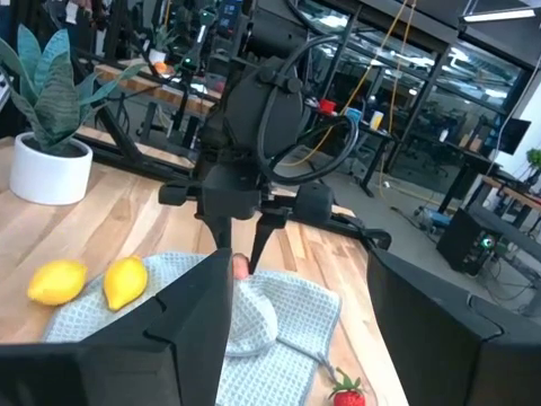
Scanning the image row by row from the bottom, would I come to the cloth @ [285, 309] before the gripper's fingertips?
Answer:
yes
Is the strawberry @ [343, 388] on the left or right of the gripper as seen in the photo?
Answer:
right
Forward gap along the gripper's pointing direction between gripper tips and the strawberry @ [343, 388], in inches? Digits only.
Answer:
8.4
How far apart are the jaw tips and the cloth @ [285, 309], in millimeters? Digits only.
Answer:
393
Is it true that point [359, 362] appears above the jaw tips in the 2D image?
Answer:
no
